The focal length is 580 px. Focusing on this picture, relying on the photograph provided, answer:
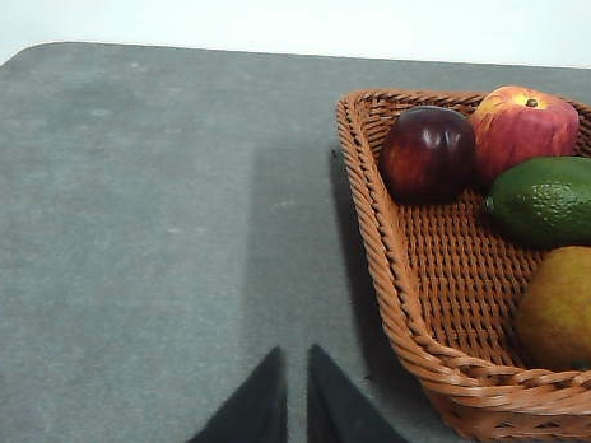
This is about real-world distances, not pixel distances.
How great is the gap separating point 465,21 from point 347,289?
498mm

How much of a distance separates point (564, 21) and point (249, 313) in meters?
0.609

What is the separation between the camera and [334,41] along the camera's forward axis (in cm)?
70.9

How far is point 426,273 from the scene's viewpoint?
1.092 feet

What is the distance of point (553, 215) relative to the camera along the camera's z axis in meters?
0.333

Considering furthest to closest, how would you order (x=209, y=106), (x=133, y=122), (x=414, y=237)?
(x=209, y=106), (x=133, y=122), (x=414, y=237)

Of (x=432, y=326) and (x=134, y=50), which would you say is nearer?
(x=432, y=326)

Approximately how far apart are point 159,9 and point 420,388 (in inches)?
22.18

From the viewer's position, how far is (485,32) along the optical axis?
2.334 ft

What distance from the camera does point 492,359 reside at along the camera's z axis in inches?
10.93

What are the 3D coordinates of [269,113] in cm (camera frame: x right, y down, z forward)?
(-2.5, -10.3, 55.0)

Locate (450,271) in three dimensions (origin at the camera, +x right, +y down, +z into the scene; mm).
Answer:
(90, 29, 335)

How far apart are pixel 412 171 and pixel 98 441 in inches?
9.41

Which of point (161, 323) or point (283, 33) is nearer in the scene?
point (161, 323)

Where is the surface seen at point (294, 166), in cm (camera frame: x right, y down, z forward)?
(0.0, -4.4, 45.9)

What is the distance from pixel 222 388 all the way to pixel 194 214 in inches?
6.01

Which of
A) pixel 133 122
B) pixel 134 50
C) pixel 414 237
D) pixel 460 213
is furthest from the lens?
pixel 134 50

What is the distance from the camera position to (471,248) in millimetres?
354

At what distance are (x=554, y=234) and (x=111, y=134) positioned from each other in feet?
1.153

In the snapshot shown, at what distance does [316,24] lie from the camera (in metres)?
0.696

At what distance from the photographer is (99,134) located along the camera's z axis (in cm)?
48.9

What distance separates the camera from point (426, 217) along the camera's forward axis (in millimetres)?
383
